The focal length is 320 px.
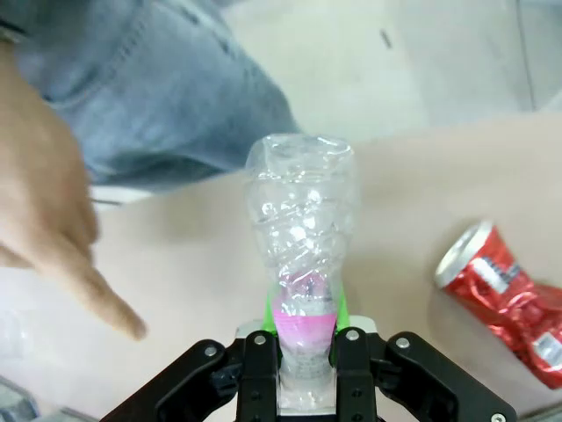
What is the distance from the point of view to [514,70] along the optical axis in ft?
2.86

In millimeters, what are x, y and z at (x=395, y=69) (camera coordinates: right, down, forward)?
(422, -544, 1034)

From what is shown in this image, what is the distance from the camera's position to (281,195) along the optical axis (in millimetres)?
112

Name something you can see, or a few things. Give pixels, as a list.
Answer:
- clear water bottle [300, 212]

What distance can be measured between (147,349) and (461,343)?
268 millimetres

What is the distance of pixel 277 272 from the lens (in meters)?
0.11

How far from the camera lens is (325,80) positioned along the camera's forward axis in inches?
44.29

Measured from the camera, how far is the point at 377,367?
99 mm

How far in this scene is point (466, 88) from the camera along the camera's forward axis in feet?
3.10

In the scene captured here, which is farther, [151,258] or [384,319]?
[151,258]

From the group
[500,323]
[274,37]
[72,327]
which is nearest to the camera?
[500,323]

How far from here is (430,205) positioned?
0.658ft

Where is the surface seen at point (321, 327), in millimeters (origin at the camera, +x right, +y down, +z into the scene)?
(15, 37, 107)

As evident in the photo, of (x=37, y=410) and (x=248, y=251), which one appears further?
(x=37, y=410)

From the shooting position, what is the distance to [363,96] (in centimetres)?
107.4

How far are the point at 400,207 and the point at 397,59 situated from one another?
1068mm

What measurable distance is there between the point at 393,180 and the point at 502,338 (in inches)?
5.07

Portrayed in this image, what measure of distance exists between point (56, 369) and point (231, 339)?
0.30m
